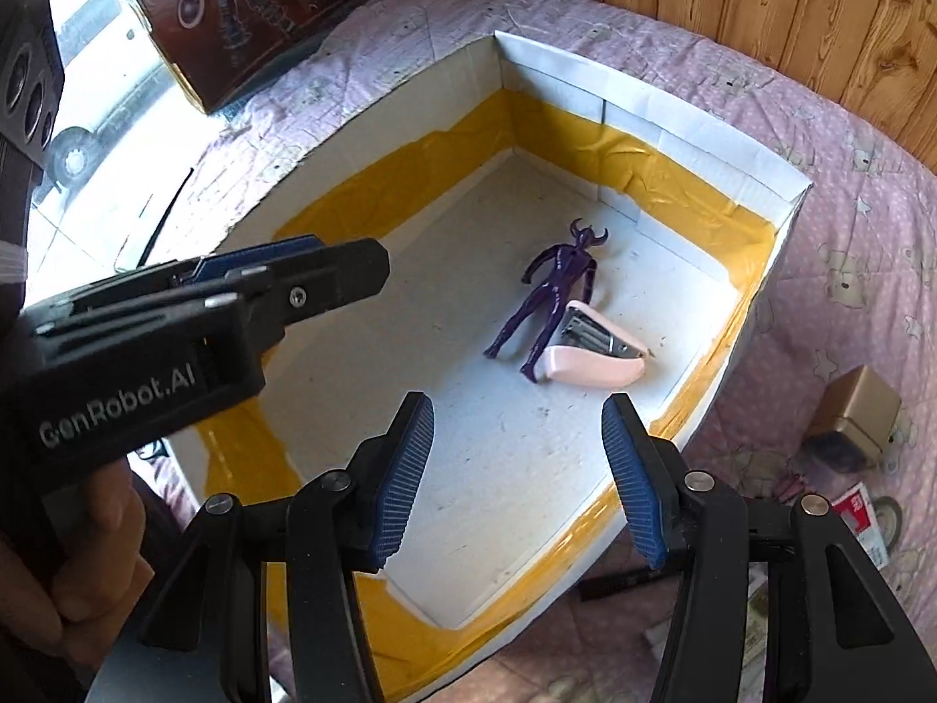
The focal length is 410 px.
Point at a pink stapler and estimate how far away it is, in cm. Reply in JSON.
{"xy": [592, 353], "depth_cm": 23.3}
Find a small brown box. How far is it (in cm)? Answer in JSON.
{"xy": [849, 432], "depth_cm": 17.1}
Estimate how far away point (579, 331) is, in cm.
24.4
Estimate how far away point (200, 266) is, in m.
0.111
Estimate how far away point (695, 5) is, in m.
0.397
